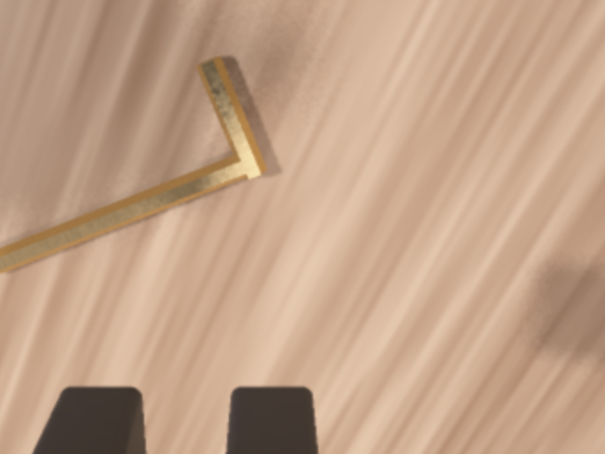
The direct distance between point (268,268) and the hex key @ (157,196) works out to 0.033 metres.
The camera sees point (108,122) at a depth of 0.194 metres.
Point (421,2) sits 0.187 metres from the camera.
